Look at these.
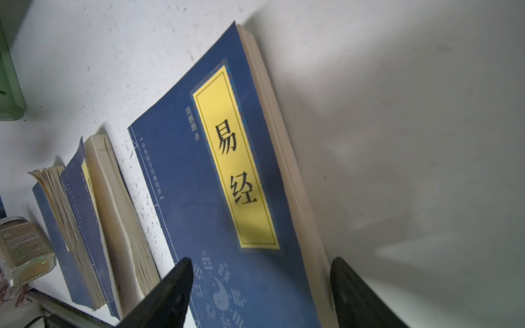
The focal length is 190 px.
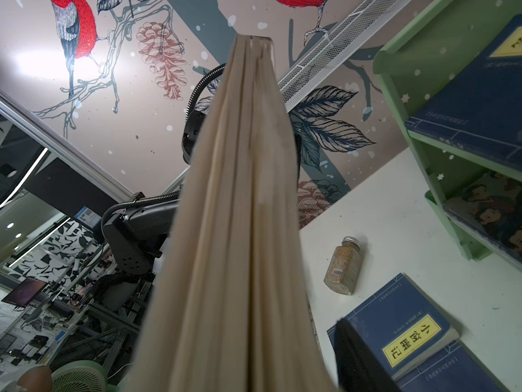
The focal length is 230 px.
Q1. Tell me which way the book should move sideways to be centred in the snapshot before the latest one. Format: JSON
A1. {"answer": "right"}

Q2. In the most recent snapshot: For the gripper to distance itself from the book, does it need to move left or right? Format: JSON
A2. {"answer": "left"}

